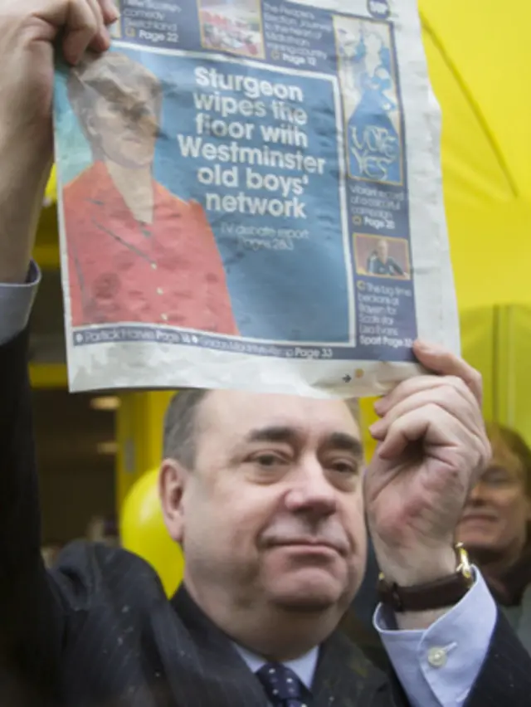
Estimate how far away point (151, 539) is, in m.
1.72
